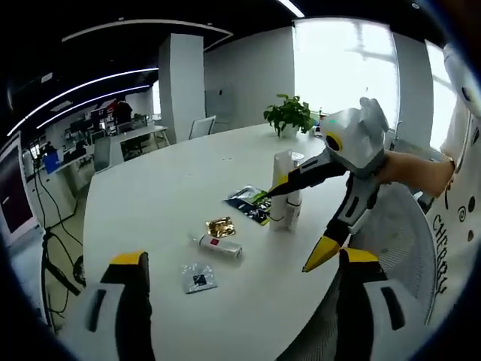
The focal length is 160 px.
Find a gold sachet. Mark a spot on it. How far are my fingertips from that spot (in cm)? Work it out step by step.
Where the fingertips would meet: pixel (240, 241), depth ~ 12.4 cm
Gold sachet: pixel (219, 226), depth ~ 37.3 cm
Ahead = object depth - fingertip depth = 37.3 - 12.4 = 24.9 cm
Right of the fingertips ~ -5.7 cm
Down from the fingertips ~ 6.3 cm
Total distance = sqrt(ahead**2 + right**2 + down**2) = sqrt(24.9**2 + (-5.7)**2 + 6.3**2) = 26.3 cm
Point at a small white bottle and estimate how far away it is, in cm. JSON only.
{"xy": [220, 246], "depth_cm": 28.8}
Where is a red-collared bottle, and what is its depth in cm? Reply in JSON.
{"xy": [294, 201], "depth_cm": 30.7}
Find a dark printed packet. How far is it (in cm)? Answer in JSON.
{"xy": [248, 203], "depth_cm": 45.1}
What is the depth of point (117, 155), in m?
1.671
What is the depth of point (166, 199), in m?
0.475
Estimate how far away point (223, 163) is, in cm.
72.3
